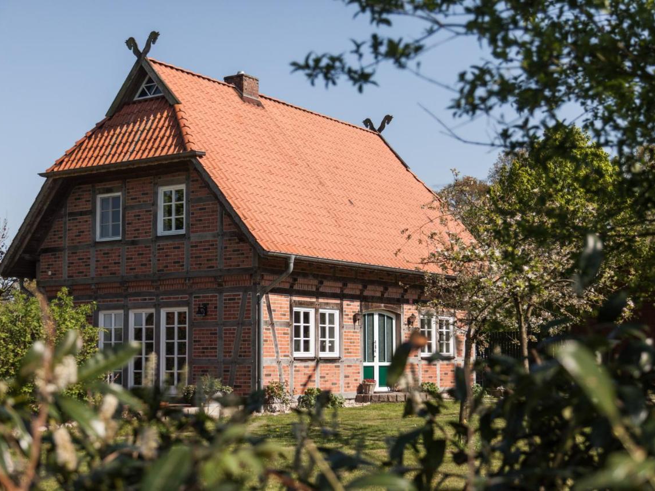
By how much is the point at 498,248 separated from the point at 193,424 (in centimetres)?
1029

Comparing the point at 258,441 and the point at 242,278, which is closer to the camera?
the point at 258,441

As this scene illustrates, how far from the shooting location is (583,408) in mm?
2167

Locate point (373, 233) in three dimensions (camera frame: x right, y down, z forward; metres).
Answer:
(1.04, -0.27, 20.73)

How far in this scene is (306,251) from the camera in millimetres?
17488

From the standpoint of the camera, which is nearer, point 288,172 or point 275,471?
point 275,471

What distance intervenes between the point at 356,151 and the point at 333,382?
7.77 m

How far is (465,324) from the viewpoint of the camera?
14.8 meters

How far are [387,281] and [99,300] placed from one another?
628cm

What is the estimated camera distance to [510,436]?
8.80ft

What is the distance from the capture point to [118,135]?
62.7 ft

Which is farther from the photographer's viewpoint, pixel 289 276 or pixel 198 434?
pixel 289 276

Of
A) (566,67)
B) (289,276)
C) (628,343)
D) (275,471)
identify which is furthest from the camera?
(289,276)

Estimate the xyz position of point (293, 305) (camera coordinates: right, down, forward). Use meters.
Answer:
(-0.66, 1.17, 17.83)

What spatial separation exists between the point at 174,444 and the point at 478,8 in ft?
7.10

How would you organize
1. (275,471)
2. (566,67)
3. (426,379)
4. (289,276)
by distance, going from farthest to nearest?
(426,379), (289,276), (566,67), (275,471)

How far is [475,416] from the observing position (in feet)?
48.8

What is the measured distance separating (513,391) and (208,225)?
15348 mm

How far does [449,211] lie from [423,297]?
6233mm

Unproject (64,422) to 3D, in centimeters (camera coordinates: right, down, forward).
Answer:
(-88, 59, 309)

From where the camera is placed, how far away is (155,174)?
18356mm

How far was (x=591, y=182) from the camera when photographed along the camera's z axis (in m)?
5.79

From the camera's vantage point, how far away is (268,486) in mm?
7824
